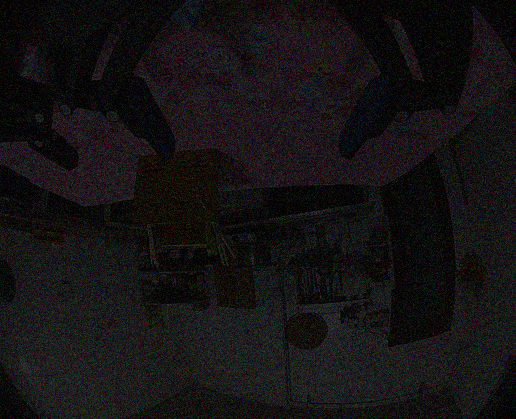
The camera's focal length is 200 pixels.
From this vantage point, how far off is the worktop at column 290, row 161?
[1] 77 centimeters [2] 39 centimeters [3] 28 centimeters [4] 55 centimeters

2

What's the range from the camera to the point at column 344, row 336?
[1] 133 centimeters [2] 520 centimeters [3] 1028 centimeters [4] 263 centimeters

1

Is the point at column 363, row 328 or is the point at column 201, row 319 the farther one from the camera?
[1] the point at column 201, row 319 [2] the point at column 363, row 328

1

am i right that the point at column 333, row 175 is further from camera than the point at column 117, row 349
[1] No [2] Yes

1

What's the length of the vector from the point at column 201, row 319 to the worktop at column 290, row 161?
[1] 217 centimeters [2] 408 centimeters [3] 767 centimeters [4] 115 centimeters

1

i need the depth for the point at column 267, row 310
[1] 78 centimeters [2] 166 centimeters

2

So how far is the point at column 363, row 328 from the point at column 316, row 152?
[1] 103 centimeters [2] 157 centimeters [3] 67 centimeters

2

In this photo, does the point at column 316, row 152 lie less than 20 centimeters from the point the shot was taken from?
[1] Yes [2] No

2

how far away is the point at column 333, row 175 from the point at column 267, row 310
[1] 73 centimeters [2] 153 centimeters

2

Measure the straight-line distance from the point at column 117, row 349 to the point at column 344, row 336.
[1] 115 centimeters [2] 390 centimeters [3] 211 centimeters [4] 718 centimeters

3

